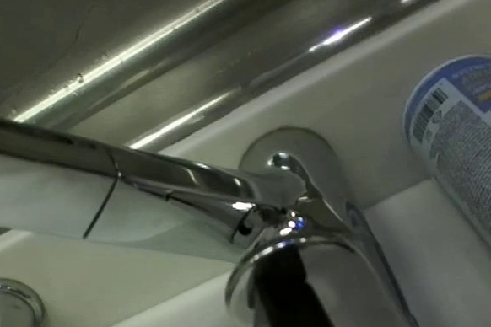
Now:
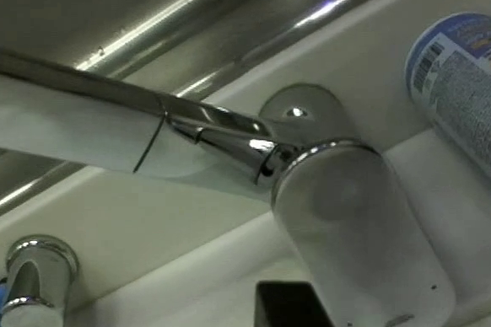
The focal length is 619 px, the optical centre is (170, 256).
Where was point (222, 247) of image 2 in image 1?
[200, 298]
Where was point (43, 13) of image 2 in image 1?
[18, 36]
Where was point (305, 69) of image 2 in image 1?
[294, 111]
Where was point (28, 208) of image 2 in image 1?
out of view
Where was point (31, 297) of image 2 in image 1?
out of view
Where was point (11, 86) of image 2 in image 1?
out of view
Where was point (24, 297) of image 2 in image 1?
out of view
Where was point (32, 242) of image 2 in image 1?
out of view
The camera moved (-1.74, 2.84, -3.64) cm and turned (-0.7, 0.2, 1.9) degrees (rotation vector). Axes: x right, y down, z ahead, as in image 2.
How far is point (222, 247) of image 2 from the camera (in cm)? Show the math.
Same point in image 1: (200, 298)
Lens distortion: small
Without the rotation = (200, 298) rotated by (0.7, -0.2, -1.9) degrees = (199, 289)
Parallax in y = 289 - 247 = 42 px
Pixels from centre = 289 - 256 = 33 px
Depth = (focal length * move down - pixels from centre * move ahead) / parallax = (619 * 2.84 - 33 * (-3.64)) / 42 = (1757.96 - (-120.12)) / 42 = 1878.08 / 42 = 44.7 cm
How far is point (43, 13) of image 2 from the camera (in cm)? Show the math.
Same point in image 1: (18, 36)
Lens distortion: small
Without the rotation = (18, 36) rotated by (0.7, -0.2, -1.9) degrees = (8, 32)
Parallax in x = 8 - 43 = -35 px
Pixels from centre = 8 - 170 = -162 px
Depth = (focal length * move right - pixels from centre * move ahead) / parallax = (619 * (-1.74) - (-162) * (-3.64)) / (-35) = (-1077.06 - 589.68) / (-35) = -1666.74 / (-35) = 47.6 cm
